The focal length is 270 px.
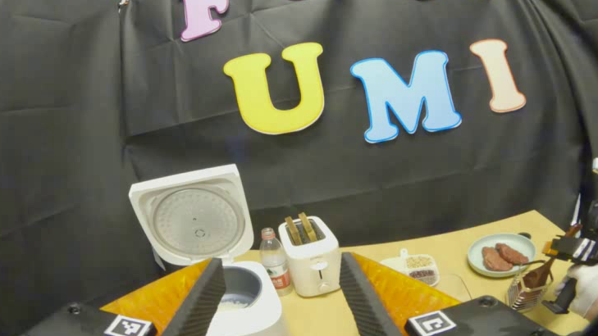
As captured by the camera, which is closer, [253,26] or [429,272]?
[429,272]

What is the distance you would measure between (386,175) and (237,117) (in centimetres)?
59.6

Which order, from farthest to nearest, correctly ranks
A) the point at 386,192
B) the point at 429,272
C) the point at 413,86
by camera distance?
the point at 386,192 > the point at 413,86 > the point at 429,272

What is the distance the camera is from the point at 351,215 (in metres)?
0.95

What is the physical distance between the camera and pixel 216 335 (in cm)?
33.5

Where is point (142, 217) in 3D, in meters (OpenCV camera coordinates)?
(-0.362, 0.141, 0.525)

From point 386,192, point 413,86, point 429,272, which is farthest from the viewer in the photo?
point 386,192

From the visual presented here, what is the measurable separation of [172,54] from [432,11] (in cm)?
109.3

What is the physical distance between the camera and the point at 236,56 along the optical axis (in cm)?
89.5

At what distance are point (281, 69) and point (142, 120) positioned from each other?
2.147 ft

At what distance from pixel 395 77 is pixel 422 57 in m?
0.14

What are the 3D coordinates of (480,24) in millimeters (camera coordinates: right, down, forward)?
(749, -613, 702)

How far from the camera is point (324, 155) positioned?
3.009 ft

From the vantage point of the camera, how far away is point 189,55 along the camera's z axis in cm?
91.8

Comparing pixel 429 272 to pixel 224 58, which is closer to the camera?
pixel 429 272

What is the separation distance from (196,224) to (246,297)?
0.27 m

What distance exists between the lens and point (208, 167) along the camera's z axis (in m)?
0.98

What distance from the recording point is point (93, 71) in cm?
79.9

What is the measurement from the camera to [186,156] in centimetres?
98.1

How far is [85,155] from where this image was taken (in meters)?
0.77

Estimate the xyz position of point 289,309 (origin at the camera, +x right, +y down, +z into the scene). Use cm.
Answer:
(-1.5, 43.6, 61.2)

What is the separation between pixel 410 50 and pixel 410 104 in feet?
0.74

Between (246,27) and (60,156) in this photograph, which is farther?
(246,27)
